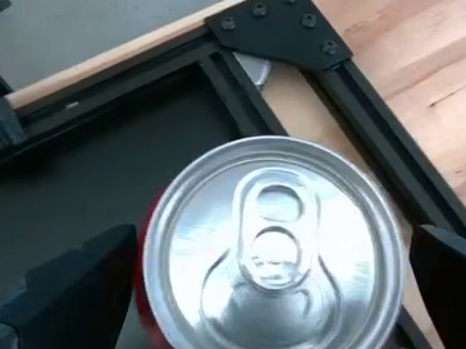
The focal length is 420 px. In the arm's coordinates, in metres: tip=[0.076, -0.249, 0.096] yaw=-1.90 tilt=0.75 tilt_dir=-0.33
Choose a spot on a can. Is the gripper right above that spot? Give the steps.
Can: pixel (273, 262)
Where the gripper would land: (274, 244)
Offset right in the image ≈ -0.002 m
Offset up in the image ≈ -0.008 m
Image right, in the arm's axes = (cos(yaw), sin(yaw)) = (cos(-1.90), sin(-1.90)) = (-0.323, -0.946)
Image up, in the arm's axes = (-sin(yaw), cos(yaw)) = (0.946, -0.323)
Move = offset right · image right + offset up · image up = -0.002 · (-0.323, -0.946) + (-0.008) · (0.946, -0.323) = (-0.007, 0.004) m
Goal = tip + move = (0.076, -0.249) + (-0.007, 0.004) = (0.069, -0.245) m
Distance to move = √((-0.007)² + 0.004²) = 0.008 m
Lined up (within 0.02 m)? 0.008 < 0.02, so yes
